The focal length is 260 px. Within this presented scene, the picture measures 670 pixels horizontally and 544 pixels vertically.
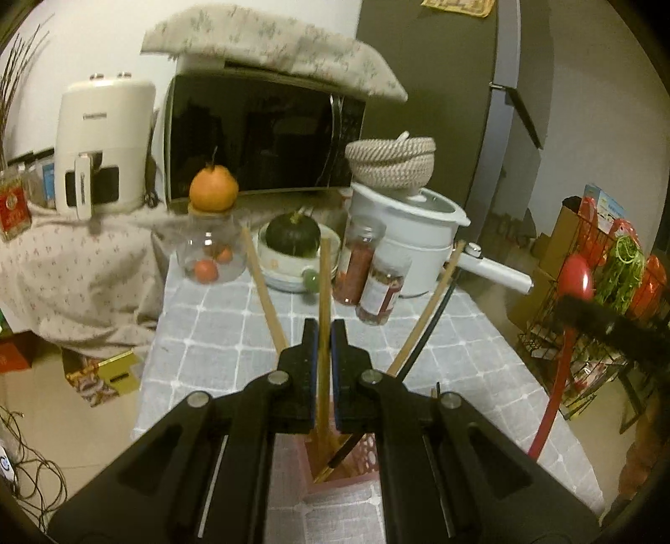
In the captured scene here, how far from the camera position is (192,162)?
1.287 feet

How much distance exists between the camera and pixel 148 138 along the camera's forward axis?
41.2 cm

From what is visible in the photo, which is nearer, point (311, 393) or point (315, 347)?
point (311, 393)

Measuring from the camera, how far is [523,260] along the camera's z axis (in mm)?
1773

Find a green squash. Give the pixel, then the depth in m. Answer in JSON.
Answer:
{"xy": [293, 239], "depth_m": 0.423}

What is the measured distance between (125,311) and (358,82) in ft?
2.371

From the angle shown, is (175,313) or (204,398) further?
(175,313)

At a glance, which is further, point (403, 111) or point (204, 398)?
point (403, 111)

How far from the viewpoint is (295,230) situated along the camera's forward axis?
16.84 inches

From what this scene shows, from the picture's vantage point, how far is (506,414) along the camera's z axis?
0.825ft

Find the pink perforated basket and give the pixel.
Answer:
(335,481)

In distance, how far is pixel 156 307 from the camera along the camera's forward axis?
17.97 inches

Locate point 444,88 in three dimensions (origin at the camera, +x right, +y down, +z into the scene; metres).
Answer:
(0.329, -0.475, 0.521)

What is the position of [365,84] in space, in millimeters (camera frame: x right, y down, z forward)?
(95, -407, 479)

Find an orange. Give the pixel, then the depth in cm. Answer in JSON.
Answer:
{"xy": [206, 271], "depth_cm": 40.7}

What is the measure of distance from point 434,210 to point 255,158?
0.356 metres

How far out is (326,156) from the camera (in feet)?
1.824

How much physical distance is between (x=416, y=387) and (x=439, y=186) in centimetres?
53.2

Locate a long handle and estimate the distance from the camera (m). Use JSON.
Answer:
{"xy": [497, 271], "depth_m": 0.429}

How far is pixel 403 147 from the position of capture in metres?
0.373

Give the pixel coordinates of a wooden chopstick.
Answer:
(323,289)

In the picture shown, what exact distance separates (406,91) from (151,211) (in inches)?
29.64
